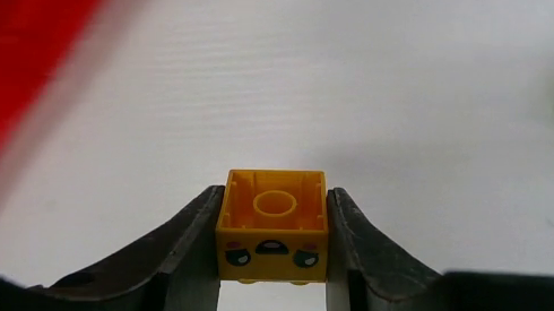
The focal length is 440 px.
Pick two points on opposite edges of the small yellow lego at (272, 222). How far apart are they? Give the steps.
Real size ≈ 3.2 cm
Endpoints: (271, 279), (273, 170)
Size in pixels = √((273 − 271)² + (279 − 170)²) = 109 px
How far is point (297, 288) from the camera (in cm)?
26.5
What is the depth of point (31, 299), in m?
0.042
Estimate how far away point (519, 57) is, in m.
0.214
